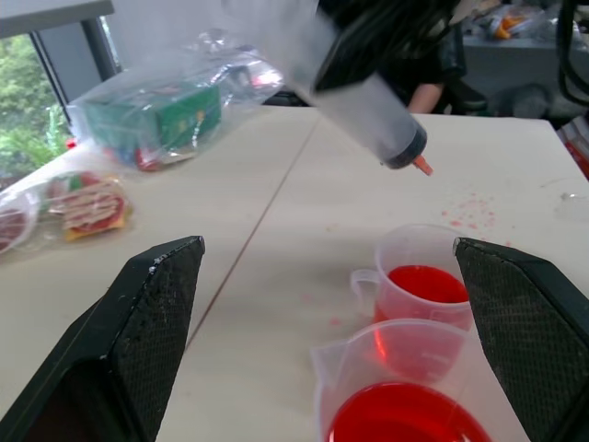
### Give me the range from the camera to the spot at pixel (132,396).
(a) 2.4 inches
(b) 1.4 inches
(a)

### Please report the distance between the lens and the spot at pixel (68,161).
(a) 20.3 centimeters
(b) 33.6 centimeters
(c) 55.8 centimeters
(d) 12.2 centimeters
(c)

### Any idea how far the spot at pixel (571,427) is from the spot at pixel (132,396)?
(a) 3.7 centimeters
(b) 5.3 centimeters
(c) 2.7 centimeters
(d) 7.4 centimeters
(d)

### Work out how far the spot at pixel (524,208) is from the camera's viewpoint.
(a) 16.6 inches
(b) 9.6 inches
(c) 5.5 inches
(a)

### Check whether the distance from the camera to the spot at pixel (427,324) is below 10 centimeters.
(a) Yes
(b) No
(b)

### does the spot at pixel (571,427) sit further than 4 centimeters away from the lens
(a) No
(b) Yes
(b)

